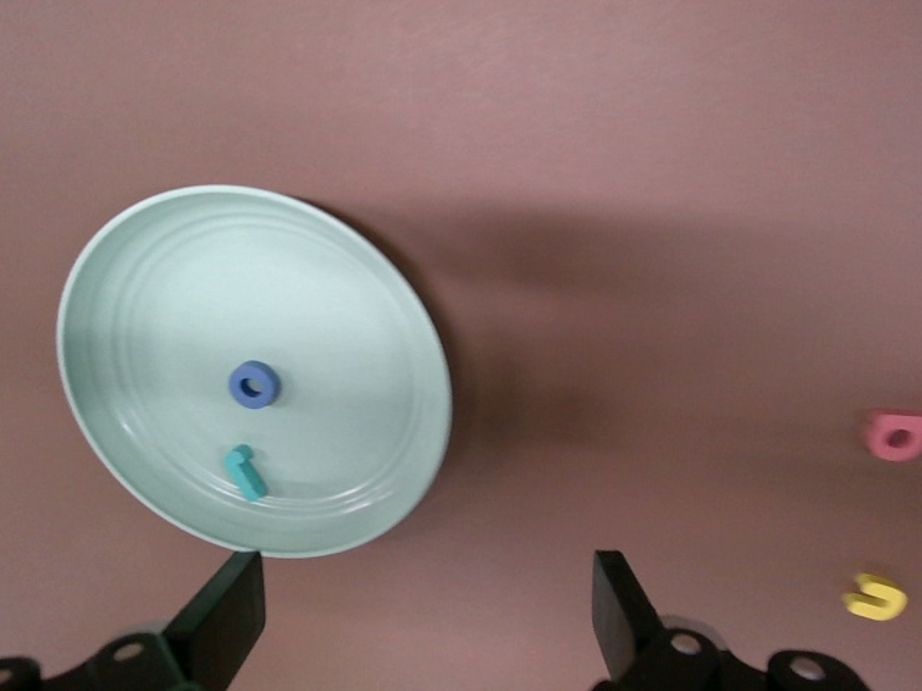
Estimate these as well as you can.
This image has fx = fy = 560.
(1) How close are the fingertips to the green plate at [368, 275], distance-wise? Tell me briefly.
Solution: The gap is 0.146 m.
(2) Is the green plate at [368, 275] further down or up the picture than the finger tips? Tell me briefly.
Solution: The green plate at [368, 275] is further up in the picture.
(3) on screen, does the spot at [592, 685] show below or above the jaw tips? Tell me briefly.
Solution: In the camera image, the spot at [592, 685] is below the jaw tips.
